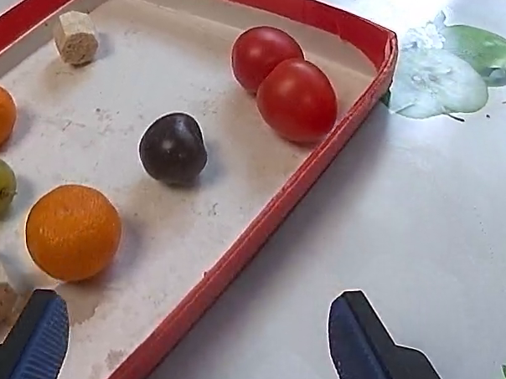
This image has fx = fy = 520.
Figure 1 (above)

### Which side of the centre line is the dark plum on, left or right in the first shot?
Left.

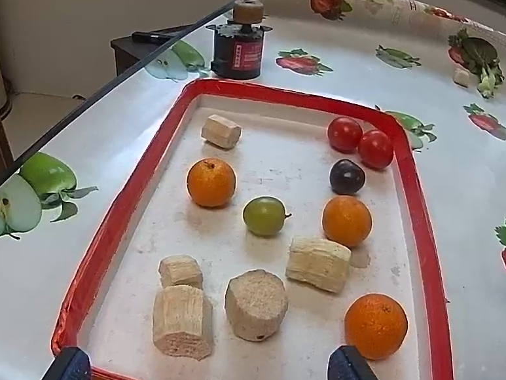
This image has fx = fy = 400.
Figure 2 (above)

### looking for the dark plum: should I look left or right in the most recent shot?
Right.

